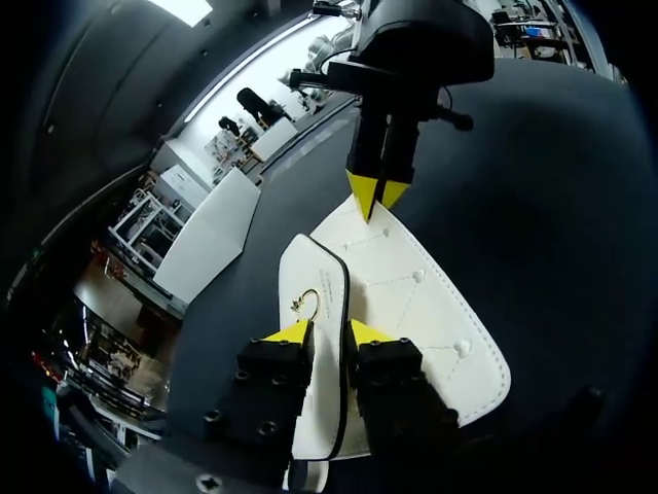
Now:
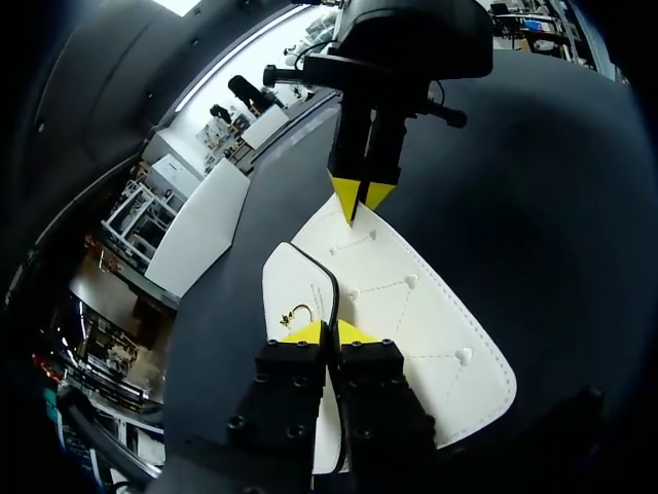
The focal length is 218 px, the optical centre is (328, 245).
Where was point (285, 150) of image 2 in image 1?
[295, 161]
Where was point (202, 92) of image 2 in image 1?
[211, 103]
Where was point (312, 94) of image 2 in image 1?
[320, 107]
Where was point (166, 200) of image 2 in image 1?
[173, 210]
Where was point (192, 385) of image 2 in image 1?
[198, 388]
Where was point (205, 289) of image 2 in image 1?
[214, 294]
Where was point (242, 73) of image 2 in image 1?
[250, 86]
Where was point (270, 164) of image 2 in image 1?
[281, 174]
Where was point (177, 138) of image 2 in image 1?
[185, 149]
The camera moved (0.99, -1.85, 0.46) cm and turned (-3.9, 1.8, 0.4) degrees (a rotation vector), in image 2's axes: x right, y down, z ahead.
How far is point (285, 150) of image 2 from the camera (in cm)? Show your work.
Match in image 1: (295, 161)
Lens distortion: too large to triangulate
Depth ≈ 74.4 cm
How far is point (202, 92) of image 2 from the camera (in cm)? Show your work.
Match in image 1: (211, 103)
Lens distortion: too large to triangulate
Depth ≈ 370.0 cm
